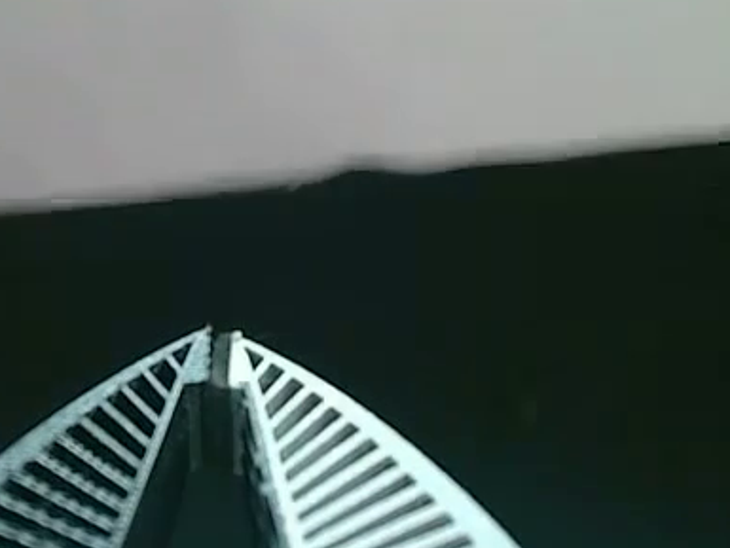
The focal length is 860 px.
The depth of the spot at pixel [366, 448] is 0.106 meters.
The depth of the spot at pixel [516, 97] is 0.494 meters.
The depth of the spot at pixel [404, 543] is 0.094 meters.
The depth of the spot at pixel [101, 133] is 0.555 meters.
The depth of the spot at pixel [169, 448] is 0.112 meters.
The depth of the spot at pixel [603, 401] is 0.358 meters.
